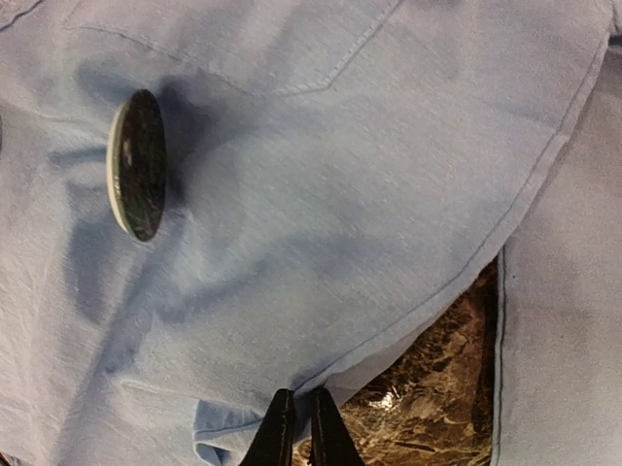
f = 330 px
| sideways and up-down end effector shift to the small shiny round disc | Left 43 mm, then up 75 mm |
| the small shiny round disc offset from the fingertips along pointing direction | 17 mm |
| the stitched pocket at 282,48 distance from fingertips | 106 mm |
